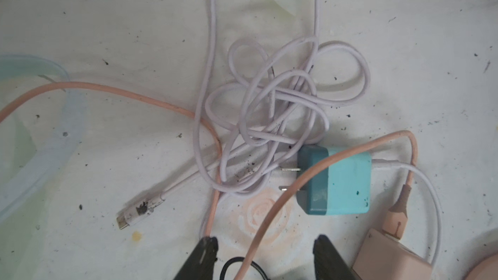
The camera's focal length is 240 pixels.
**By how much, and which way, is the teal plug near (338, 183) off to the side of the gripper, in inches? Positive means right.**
+1.9

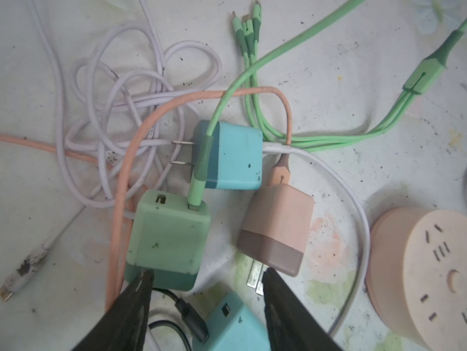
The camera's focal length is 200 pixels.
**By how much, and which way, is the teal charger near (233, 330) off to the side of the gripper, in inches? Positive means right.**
+0.6

